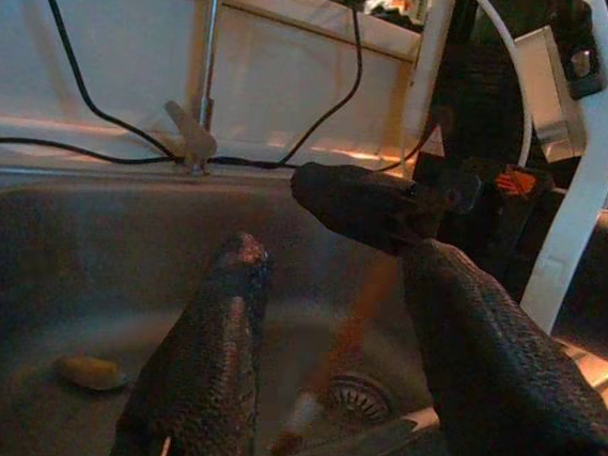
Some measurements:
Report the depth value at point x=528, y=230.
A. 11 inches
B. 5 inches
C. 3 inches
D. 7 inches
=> B
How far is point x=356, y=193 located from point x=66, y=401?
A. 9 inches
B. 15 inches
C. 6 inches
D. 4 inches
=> B
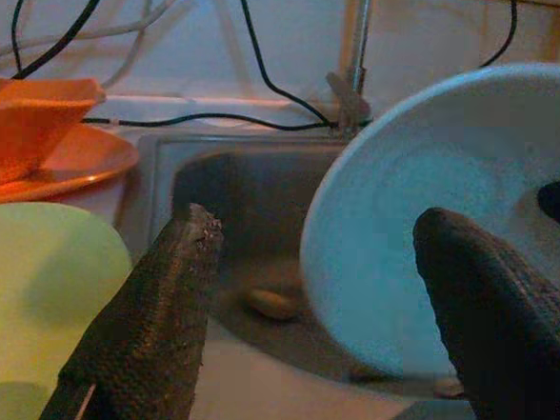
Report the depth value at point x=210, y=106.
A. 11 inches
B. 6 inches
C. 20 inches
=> C
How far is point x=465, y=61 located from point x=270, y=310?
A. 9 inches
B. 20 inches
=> B
